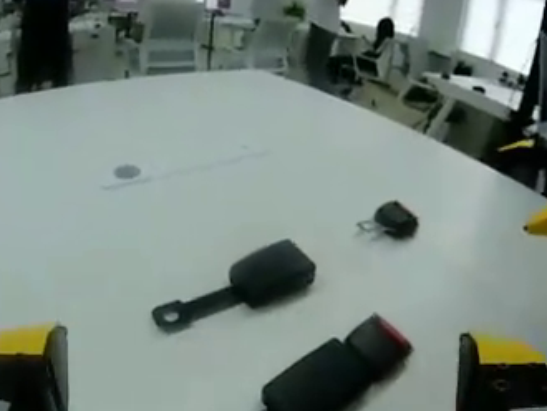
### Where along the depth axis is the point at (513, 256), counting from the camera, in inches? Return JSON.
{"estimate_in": 16}

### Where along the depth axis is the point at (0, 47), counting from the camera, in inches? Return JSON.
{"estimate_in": 74}

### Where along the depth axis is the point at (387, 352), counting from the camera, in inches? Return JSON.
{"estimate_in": 10}

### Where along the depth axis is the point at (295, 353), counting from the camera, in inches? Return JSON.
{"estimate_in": 11}

